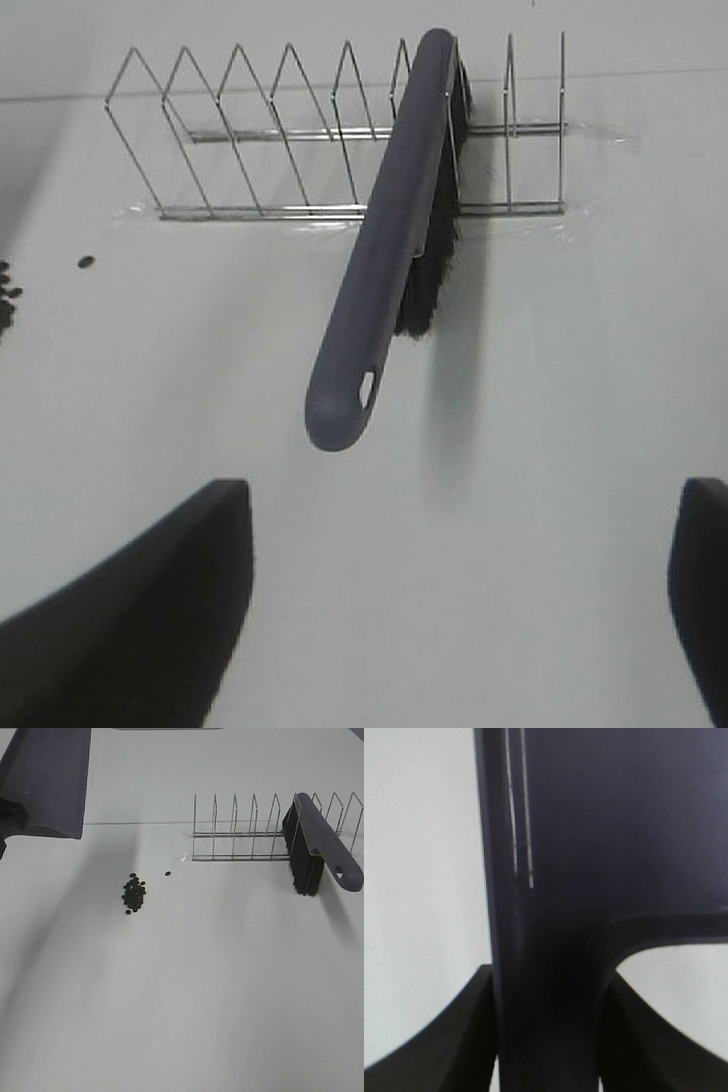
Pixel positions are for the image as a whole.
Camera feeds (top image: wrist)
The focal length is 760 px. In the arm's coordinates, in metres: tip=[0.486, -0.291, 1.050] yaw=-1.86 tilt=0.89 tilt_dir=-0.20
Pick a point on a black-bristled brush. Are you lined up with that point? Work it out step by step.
Black-bristled brush: at (393, 258)
Spot straight below the gripper: (514, 701)
Offset right in the picture ≈ -0.047 m
Offset up in the picture ≈ 0.184 m
Picture right, in the arm's axes = (cos(yaw), sin(yaw)) = (cos(-1.86), sin(-1.86)) = (-0.285, -0.958)
Picture up, in the arm's axes = (-sin(yaw), cos(yaw)) = (0.958, -0.285)
Move = offset right × picture right + offset up × picture up = -0.047 × (-0.285, -0.958) + 0.184 × (0.958, -0.285) = (0.190, -0.007) m
New position = tip + move = (0.486, -0.291) + (0.190, -0.007) = (0.676, -0.298) m
Distance to move = √(0.190² + (-0.007)²) = 0.190 m
Lined up (within 0.02 m)? 0.190 ≥ 0.02, so no
